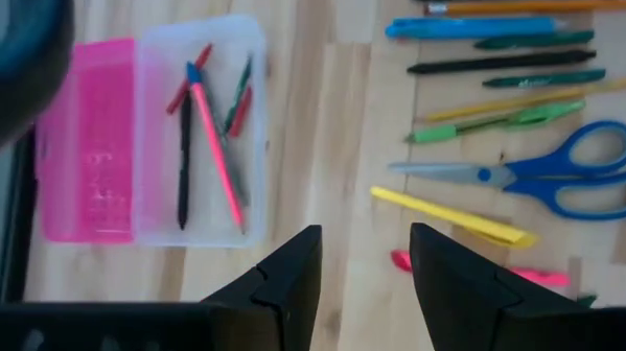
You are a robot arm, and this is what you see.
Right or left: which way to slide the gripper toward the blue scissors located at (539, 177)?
Right, as far as I can tell.
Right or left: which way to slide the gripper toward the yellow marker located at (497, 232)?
Right, as far as I can tell.
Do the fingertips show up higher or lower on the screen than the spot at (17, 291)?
The fingertips are higher in the photo.
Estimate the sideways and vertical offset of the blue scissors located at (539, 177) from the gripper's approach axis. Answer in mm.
You'd move 152 mm to the right and 33 mm down.
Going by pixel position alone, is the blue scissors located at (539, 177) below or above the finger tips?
The blue scissors located at (539, 177) appears above the finger tips in the image.
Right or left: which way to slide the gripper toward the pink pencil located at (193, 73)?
Left, as far as I can tell.
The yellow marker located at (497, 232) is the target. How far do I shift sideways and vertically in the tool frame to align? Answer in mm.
In the tool frame, pointing the fingers straight at the yellow marker located at (497, 232) calls for a shift of 119 mm to the right and 76 mm down.
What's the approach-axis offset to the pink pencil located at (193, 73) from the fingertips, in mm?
Roughly 267 mm.
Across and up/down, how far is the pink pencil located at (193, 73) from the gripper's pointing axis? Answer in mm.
Aligning the claw with the pink pencil located at (193, 73) in gripper coordinates takes 158 mm to the left and 42 mm up.
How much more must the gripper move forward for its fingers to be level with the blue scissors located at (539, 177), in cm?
15.9 cm in the pointing direction.
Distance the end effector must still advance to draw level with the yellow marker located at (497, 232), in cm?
Roughly 14.5 cm ahead of the tips.
